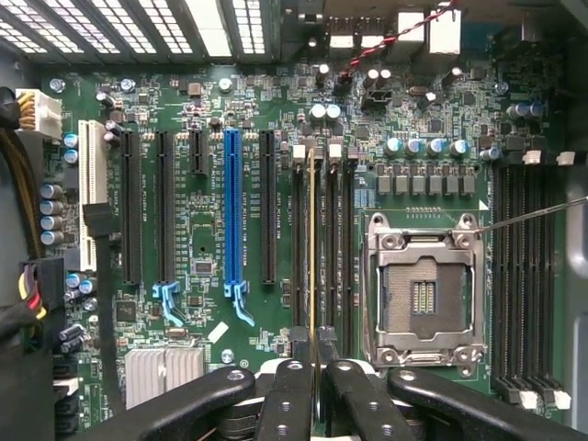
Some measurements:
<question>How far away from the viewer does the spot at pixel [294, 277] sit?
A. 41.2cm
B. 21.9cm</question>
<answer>B</answer>
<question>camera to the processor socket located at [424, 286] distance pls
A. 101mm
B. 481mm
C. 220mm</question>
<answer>C</answer>
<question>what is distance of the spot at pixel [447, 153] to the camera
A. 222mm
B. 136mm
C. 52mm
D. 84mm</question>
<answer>A</answer>
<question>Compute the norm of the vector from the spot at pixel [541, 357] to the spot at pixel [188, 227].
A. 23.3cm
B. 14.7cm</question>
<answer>A</answer>
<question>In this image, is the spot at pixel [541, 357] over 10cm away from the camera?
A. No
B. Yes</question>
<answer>B</answer>
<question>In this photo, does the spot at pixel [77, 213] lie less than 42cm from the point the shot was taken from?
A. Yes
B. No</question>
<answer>A</answer>
